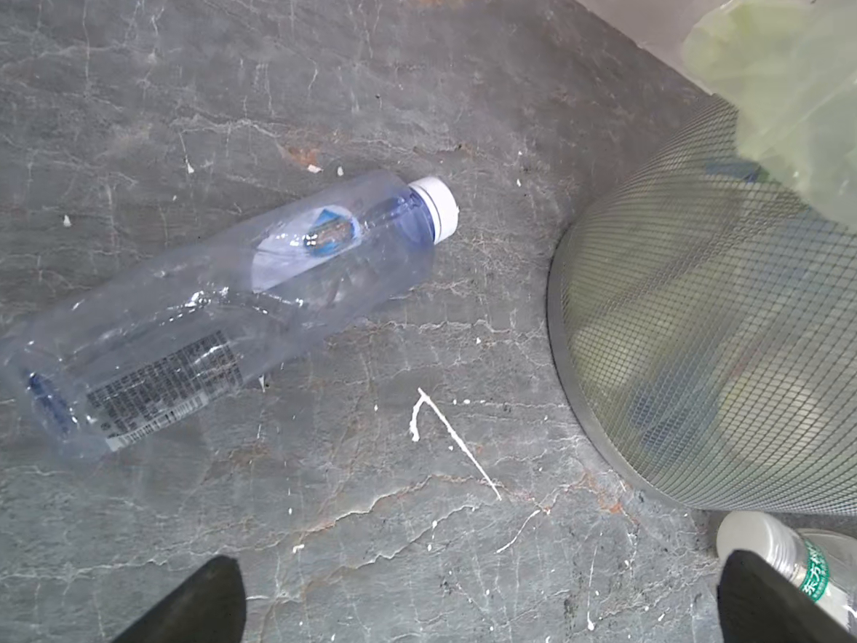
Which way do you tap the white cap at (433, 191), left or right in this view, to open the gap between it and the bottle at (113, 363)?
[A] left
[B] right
[B] right

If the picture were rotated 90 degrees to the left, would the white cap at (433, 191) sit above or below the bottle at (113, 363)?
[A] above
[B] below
[A] above

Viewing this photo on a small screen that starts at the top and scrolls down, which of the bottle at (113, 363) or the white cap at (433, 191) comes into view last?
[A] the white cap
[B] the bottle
[B] the bottle

